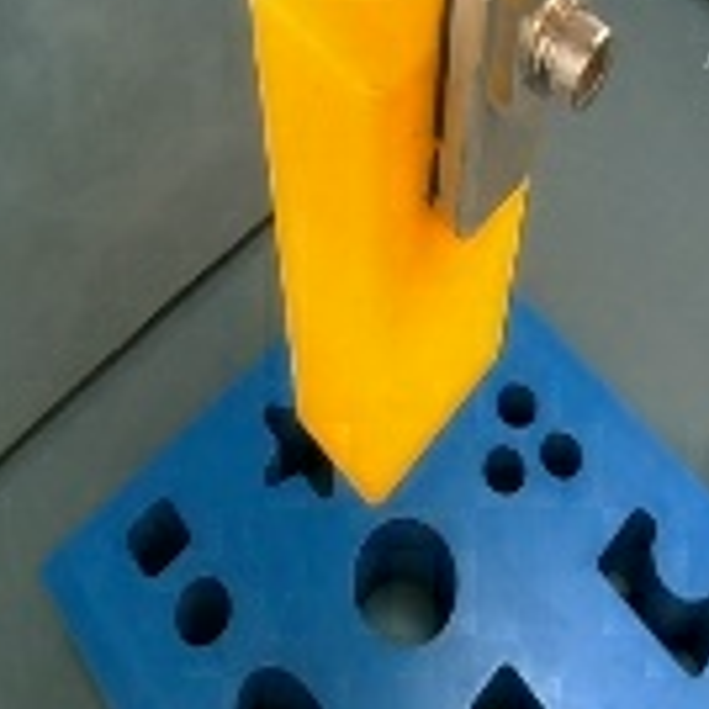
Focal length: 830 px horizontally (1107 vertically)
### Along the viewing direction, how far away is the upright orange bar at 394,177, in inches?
5.1in

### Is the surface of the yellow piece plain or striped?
Plain

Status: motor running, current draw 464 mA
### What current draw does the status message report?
The reported current draw is 464 mA.

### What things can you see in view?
There is a yellow pointed piece, a metal plate, a bolt, a blue board with holes and a grey surface.

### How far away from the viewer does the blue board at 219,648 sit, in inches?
13.0in

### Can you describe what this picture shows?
A pointed yellow piece with a metal part and a bolt attached hangs over a blue board with shaped holes cut in it, on a grey surface.

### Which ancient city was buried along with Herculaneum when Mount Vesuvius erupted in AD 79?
Pompeii was buried along with Herculaneum in that eruption.

